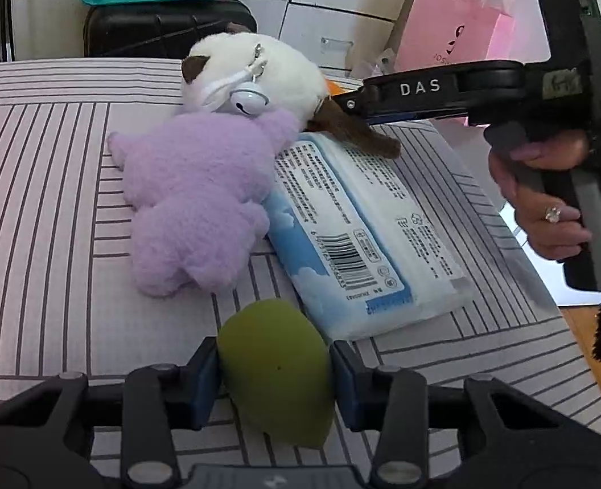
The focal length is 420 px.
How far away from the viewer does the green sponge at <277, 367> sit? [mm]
130 mm.
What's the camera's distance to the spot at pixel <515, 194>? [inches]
8.8 in.
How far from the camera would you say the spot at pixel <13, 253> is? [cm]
16.8 cm.
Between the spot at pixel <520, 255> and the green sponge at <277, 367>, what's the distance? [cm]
23.2 cm.
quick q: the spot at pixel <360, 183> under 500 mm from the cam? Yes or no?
Yes.
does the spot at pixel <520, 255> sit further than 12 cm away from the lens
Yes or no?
Yes.
